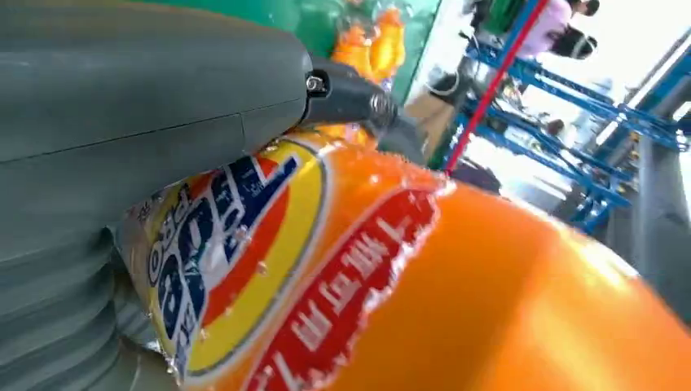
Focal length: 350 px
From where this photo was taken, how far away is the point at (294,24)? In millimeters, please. The point at (294,24) sits 411mm from the camera.
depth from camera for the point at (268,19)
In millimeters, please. In camera coordinates, the point at (268,19) has a depth of 375mm.
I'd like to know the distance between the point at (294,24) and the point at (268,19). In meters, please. A straight line from the point at (294,24) to the point at (268,19) would be 0.044m long.
